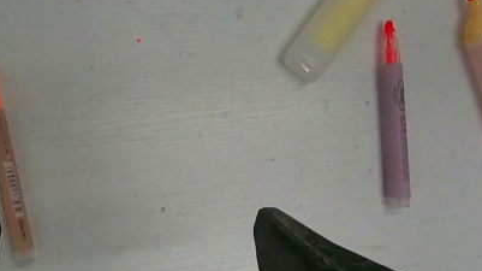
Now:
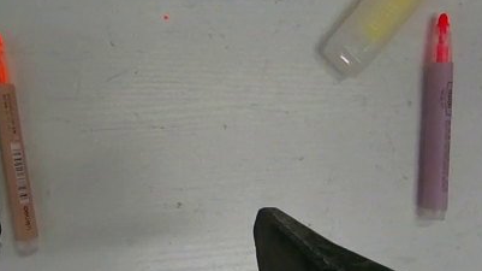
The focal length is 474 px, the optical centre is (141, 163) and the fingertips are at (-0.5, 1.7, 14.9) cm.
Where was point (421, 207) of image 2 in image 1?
[387, 197]
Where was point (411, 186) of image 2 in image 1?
[376, 178]
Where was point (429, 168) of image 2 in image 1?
[390, 161]
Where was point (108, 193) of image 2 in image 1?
[96, 203]
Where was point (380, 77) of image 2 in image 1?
[338, 81]
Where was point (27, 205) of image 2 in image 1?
[21, 218]
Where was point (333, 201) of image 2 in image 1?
[305, 197]
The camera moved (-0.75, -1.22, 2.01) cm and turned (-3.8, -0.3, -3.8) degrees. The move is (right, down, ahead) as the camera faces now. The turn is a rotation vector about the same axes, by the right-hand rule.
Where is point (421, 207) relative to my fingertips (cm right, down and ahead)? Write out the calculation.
Same point in image 1: (387, 197)
Lens distortion: small
Without the rotation = (387, 197) rotated by (3.8, 0.3, 3.8) degrees = (387, 182)
Disparity in x = 387 - 421 = -34 px
Pixels from centre = 387 - 141 = 246 px
Depth = (focal length × move right - pixels from centre × move ahead) / disparity = (474 × (-0.75) - 246 × 2.01) / (-34) = (-355.5 - 494.46) / (-34) = -849.96 / (-34) = 25.0 cm
Right of the camera ≈ 15.0 cm
Down from the camera ≈ 2.4 cm
Offset = (right, down, depth) - fingertips = (15.0, 2.4, 25.0) - (-0.5, 1.7, 14.9) = (15.5, 0.7, 10.1) cm
Between the fingers? no
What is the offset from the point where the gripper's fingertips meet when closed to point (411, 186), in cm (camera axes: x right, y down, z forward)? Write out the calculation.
Same point in image 1: (376, 178)
Lens distortion: small
Without the rotation = (376, 178) rotated by (3.8, 0.3, 3.8) degrees = (378, 162)
Disparity in x = 378 - 411 = -33 px
Pixels from centre = 378 - 141 = 237 px
Depth = (focal length × move right - pixels from centre × move ahead) / disparity = (474 × (-0.75) - 237 × 2.01) / (-33) = (-355.5 - 476.37) / (-33) = -831.87 / (-33) = 25.2 cm
Right of the camera ≈ 14.6 cm
Down from the camera ≈ 1.2 cm
Offset = (right, down, depth) - fingertips = (14.6, 1.2, 25.2) - (-0.5, 1.7, 14.9) = (15.1, -0.5, 10.3) cm
Between the fingers? no
